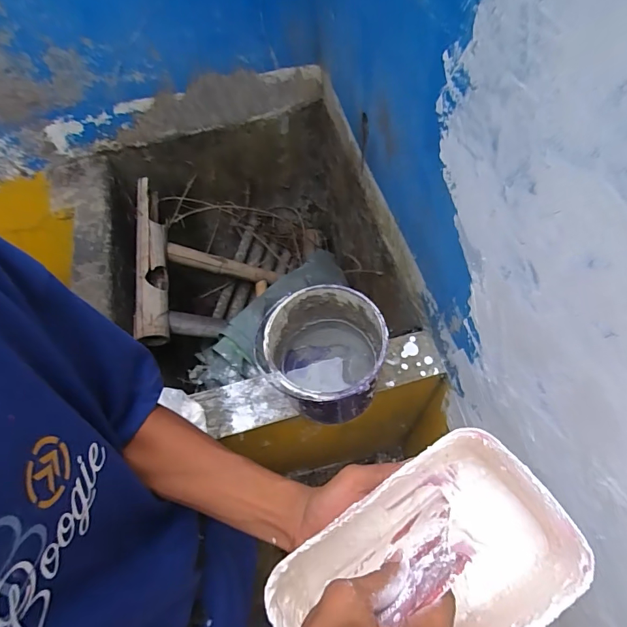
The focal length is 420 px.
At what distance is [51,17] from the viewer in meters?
0.887

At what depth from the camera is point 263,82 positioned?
112.4 cm

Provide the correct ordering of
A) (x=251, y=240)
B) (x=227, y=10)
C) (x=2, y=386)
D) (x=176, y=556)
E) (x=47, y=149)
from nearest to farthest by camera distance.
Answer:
1. (x=2, y=386)
2. (x=176, y=556)
3. (x=227, y=10)
4. (x=47, y=149)
5. (x=251, y=240)

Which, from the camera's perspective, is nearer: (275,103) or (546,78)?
(546,78)

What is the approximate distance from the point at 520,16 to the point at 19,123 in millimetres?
1182

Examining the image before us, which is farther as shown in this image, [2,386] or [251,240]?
[251,240]

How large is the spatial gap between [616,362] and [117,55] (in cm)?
114.6

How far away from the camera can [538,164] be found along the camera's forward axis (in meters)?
0.383

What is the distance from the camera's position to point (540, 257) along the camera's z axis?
1.360ft

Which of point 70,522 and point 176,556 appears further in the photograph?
point 176,556

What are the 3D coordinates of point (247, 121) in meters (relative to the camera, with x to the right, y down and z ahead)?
(-0.189, -0.554, 1.213)

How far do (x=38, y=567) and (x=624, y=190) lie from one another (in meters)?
0.449

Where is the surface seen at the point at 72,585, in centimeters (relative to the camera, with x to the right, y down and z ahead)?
(-15.6, 17.6, 27.3)

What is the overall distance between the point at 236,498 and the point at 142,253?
90.9cm

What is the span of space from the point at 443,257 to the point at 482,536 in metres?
0.451

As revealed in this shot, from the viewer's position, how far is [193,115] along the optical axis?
3.805ft

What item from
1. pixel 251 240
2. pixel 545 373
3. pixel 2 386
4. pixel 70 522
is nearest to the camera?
pixel 2 386

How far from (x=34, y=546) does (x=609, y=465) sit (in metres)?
0.465

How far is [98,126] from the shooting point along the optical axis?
1108 millimetres

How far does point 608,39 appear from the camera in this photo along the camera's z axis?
0.283 metres

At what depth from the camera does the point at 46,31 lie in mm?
899

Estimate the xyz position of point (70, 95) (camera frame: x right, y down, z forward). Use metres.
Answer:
(-0.586, -0.526, 1.013)

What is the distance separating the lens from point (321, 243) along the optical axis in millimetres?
1647
